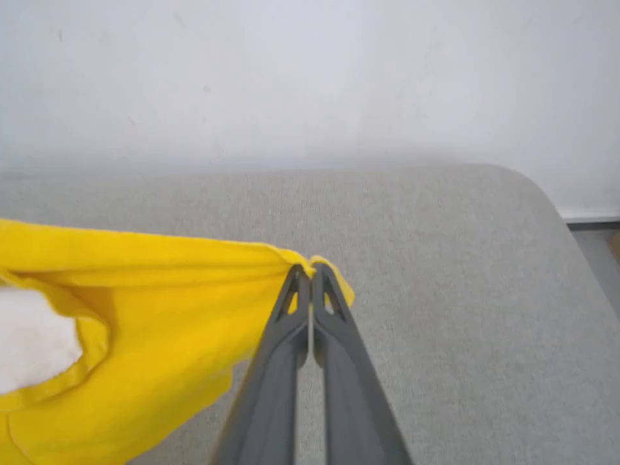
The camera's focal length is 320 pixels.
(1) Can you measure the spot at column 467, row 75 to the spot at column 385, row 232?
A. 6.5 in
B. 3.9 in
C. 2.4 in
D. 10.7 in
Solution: D
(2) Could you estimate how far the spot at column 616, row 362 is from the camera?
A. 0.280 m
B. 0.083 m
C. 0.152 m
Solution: A
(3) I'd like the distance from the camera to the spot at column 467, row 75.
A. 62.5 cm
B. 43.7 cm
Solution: B
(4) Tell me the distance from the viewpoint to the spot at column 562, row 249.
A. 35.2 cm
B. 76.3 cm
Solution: A
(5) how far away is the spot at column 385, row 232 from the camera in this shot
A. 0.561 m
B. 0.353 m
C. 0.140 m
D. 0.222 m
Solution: B
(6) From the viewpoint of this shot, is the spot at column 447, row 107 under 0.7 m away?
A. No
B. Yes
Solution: B
